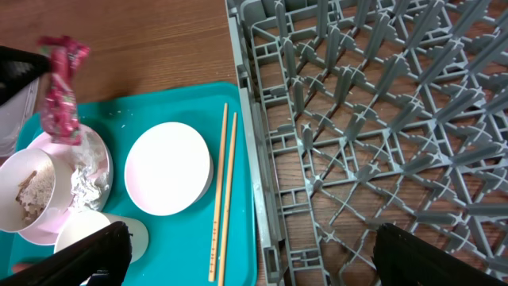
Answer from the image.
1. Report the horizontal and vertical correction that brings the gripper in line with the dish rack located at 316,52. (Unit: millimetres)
92 right, 34 up
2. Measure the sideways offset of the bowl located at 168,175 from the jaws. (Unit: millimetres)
120 left
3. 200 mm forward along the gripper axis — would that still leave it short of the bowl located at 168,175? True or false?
True
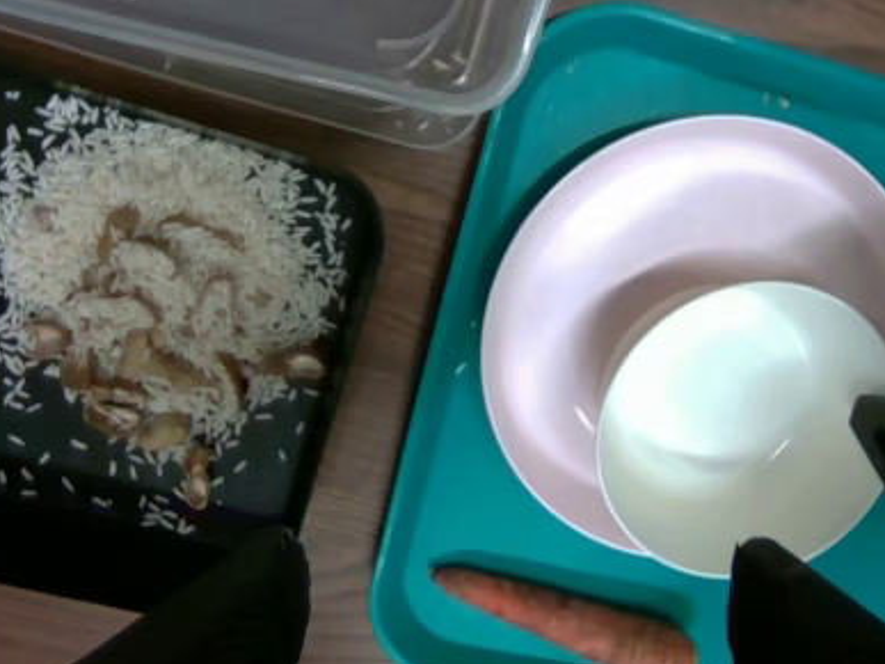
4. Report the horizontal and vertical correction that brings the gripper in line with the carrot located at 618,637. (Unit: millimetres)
43 right, 204 down
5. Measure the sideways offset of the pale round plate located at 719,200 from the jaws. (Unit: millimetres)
80 right
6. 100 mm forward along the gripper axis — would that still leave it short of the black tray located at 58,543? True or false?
True
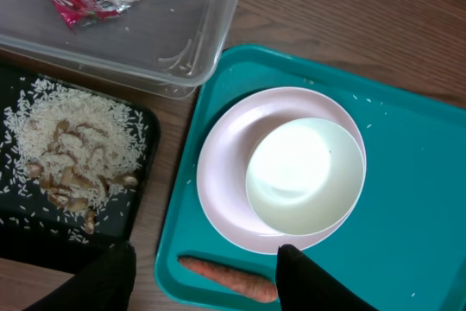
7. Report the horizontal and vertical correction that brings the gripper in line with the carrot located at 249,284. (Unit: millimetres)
50 right, 206 down
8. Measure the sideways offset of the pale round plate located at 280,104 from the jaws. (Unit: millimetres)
76 right
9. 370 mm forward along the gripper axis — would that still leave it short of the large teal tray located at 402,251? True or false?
False
